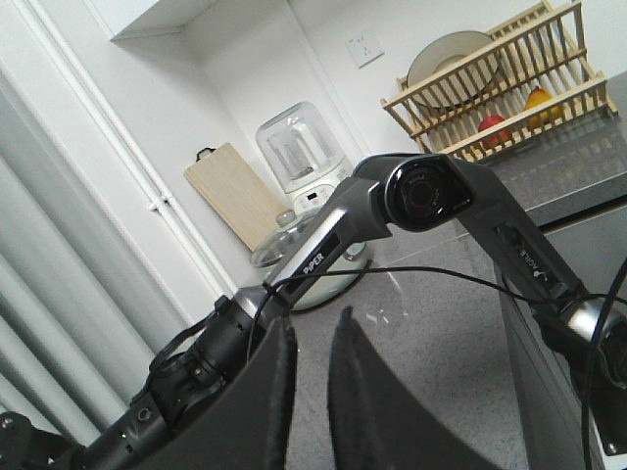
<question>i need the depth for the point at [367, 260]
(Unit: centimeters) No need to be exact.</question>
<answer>Its depth is about 102 cm.</answer>
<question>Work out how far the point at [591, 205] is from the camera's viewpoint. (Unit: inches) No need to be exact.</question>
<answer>The point at [591, 205] sits about 33 in away.</answer>
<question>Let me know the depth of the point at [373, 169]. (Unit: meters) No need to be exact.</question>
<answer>Estimated at 0.42 m.</answer>
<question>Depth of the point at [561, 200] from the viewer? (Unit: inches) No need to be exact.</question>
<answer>Roughly 33 in from the viewpoint.</answer>
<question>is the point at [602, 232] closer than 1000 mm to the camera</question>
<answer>Yep.</answer>
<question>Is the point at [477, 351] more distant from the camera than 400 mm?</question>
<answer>Yep.</answer>
